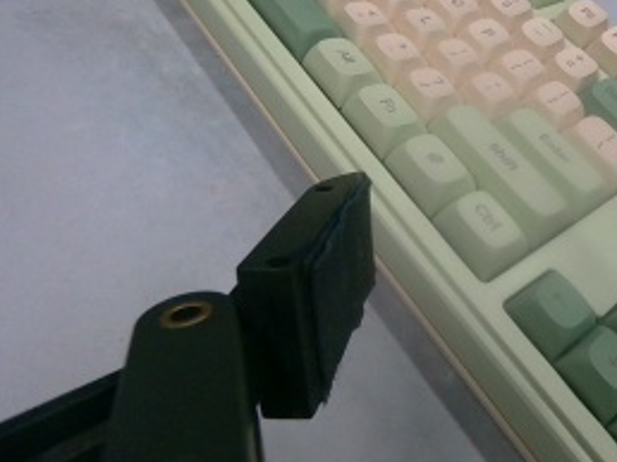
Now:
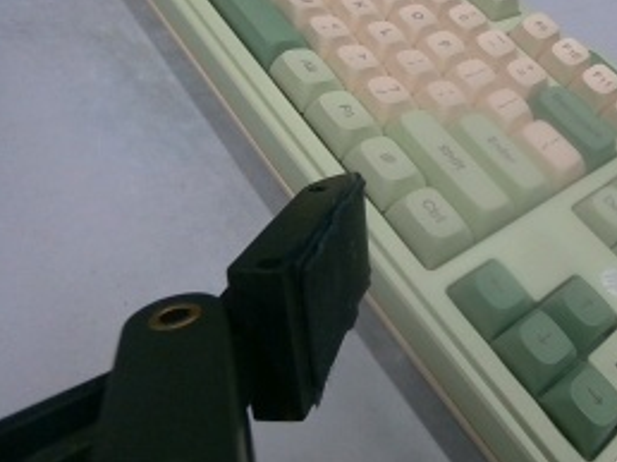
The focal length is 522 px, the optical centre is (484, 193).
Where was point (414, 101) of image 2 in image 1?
[460, 95]
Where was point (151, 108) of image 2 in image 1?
[177, 103]
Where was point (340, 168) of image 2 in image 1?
[383, 169]
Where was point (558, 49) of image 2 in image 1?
[608, 38]
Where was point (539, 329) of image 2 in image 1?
[608, 349]
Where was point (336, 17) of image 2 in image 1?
[372, 4]
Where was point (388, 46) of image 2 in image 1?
[429, 35]
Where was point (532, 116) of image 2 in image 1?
[584, 111]
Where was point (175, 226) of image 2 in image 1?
[206, 232]
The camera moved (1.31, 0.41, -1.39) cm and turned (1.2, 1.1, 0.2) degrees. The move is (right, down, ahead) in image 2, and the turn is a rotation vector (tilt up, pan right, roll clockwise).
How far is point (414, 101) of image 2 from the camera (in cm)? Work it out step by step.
In image 1: (460, 95)
Lens distortion: small
With the camera's turn undone = (460, 95) rotated by (-1.2, -1.1, -0.2) degrees = (450, 106)
Parallax in x = 450 − 414 = 36 px
Pixels from centre = 450 − 484 = -34 px
Depth = (focal length × move right − pixels from centre × move ahead) / parallax = (522 × 1.31 − (-34) × (-1.39)) / 36 = (683.82 − 47.26) / 36 = 636.56 / 36 = 17.7 cm
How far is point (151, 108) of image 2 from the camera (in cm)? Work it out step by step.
In image 1: (177, 103)
Lens distortion: small
With the camera's turn undone = (177, 103) rotated by (-1.2, -1.1, -0.2) degrees = (164, 114)
Parallax in x = 164 − 151 = 13 px
Pixels from centre = 164 − 484 = -320 px
Depth = (focal length × move right − pixels from centre × move ahead) / parallax = (522 × 1.31 − (-320) × (-1.39)) / 13 = (683.82 − 444.8) / 13 = 239.02 / 13 = 18.4 cm
